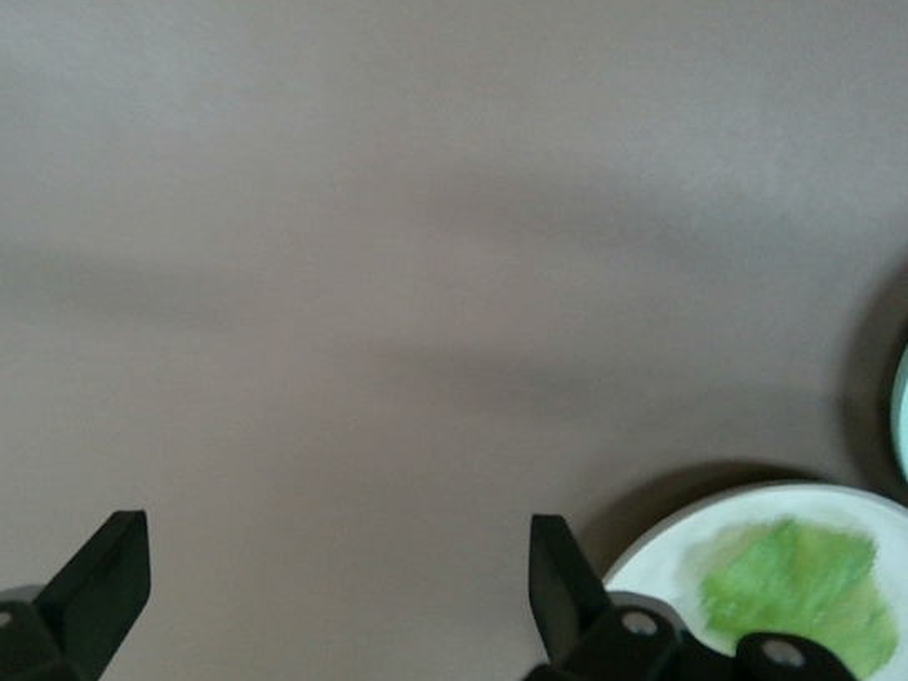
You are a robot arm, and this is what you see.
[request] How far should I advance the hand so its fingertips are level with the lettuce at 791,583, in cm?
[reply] Estimated 19.9 centimetres.
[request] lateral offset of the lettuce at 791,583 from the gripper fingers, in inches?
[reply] My estimate is 9.8 inches right.
